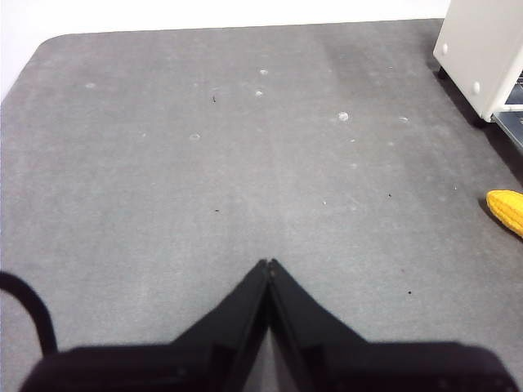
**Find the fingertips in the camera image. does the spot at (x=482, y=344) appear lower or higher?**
lower

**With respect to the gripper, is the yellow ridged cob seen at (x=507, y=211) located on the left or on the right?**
right

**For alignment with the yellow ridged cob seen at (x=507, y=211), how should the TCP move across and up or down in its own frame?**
right: 10.5 inches, then down: 3.5 inches

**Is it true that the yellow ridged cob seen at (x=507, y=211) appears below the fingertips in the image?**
no

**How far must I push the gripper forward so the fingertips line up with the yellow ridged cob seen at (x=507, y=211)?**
11.0 inches

